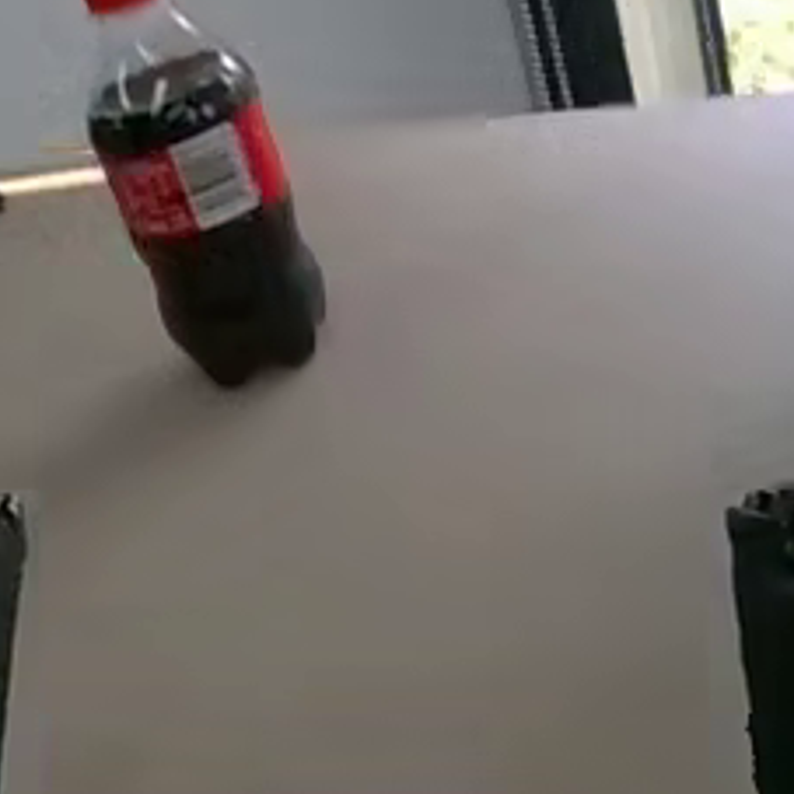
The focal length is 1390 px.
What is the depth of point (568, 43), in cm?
82.2
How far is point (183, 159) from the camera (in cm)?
44.3
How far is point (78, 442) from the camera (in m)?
0.50
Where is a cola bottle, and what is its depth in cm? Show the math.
Pixel: (180, 134)
Opposite edges: (110, 186), (269, 133)
Apparent span = √((269 − 110)² + (186 − 133)²) = 168 px
True span ≈ 5.5 cm
Distance from the camera = focal length × true span ÷ apparent span = 1390 × 5.5 ÷ 168 = 45.5 cm
